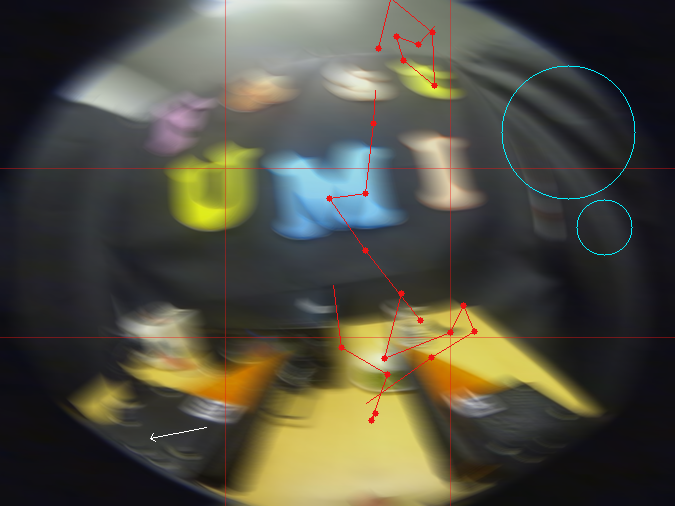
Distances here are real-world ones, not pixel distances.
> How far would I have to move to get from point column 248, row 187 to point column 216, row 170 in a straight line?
180 mm or so.
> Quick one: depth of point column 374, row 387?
367 mm from the camera.
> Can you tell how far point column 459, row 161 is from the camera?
The depth is 663 mm.
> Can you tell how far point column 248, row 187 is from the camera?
709 mm or so.
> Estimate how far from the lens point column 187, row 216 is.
Close to 730 mm.
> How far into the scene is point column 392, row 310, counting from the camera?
About 718 mm from the camera.
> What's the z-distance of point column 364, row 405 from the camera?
Maybe 331 mm.
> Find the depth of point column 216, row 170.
Looks like 716 mm.
